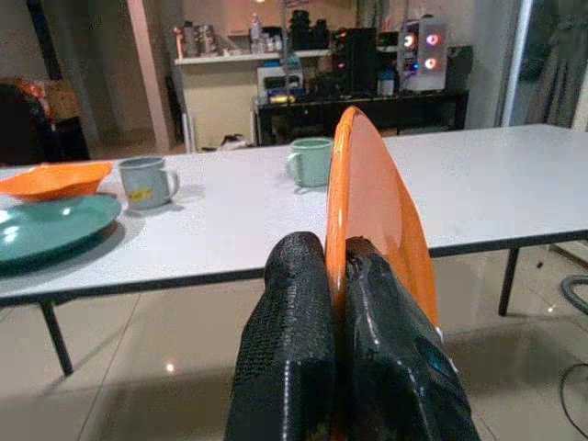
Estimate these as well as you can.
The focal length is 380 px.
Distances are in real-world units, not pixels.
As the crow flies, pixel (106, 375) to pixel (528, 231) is 1.21 metres.
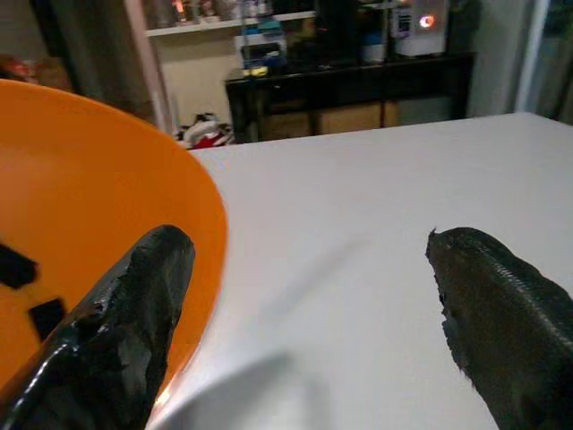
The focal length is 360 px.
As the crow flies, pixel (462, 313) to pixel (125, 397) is 0.07 metres.
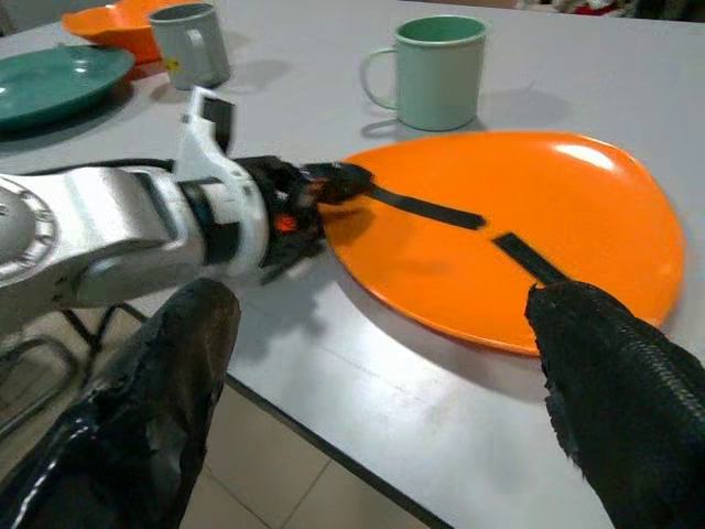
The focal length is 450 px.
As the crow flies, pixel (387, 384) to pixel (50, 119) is 0.48 metres.
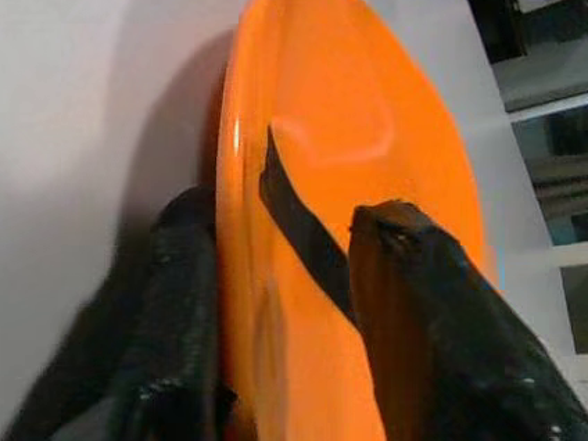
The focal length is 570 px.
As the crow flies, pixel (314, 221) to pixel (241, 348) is 0.07 metres.
